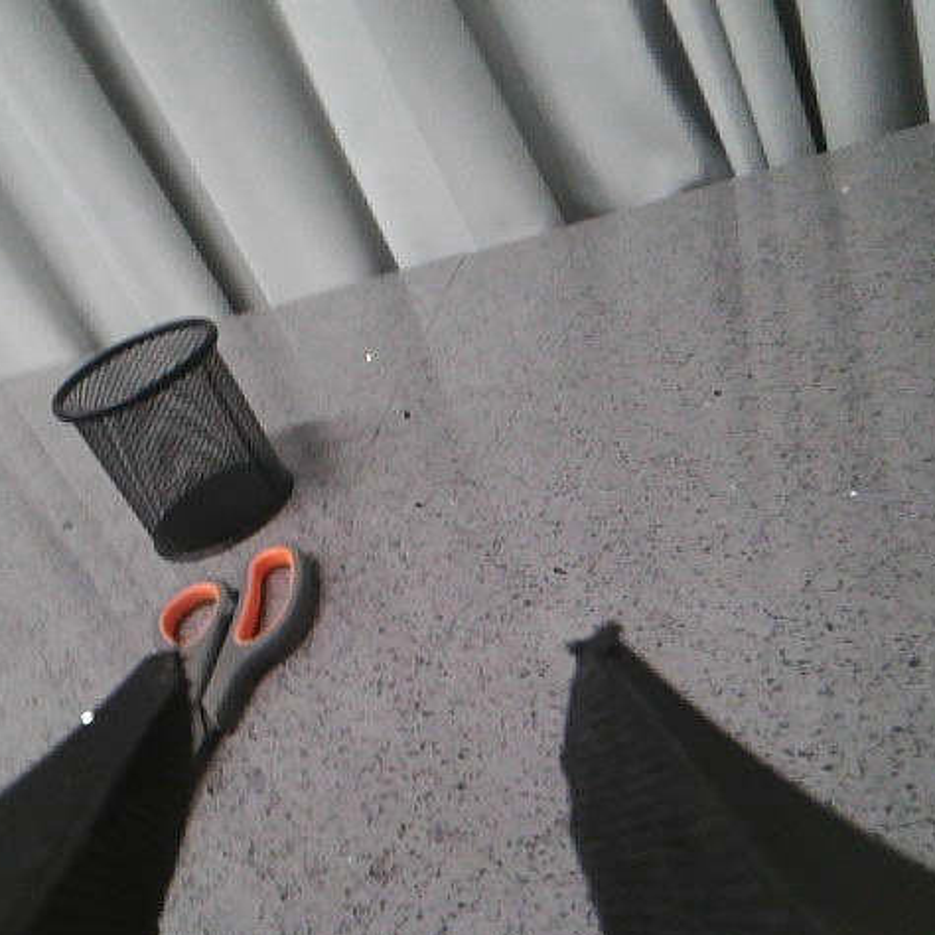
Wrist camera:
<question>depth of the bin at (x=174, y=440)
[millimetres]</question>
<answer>477</answer>
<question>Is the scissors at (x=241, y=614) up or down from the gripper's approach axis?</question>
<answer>down</answer>
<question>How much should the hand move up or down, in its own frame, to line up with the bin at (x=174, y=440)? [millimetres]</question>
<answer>down by 91</answer>
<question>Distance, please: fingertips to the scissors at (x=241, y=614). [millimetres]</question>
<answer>316</answer>
